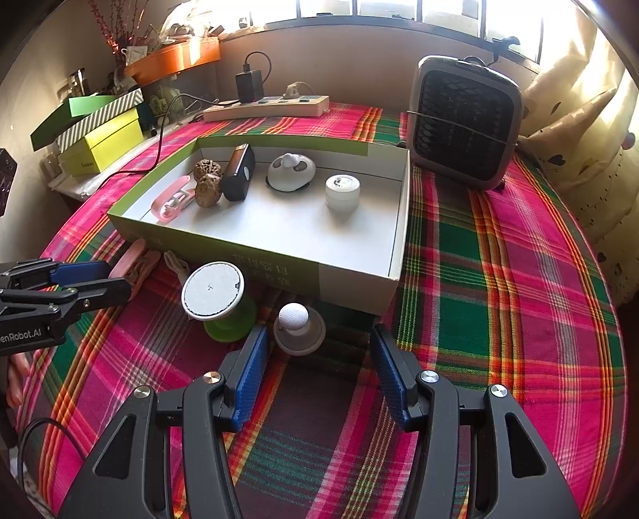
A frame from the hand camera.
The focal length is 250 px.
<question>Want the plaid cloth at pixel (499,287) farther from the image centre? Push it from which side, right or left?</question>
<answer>Left</answer>
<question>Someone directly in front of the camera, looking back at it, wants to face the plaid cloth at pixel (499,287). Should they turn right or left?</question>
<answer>Left</answer>
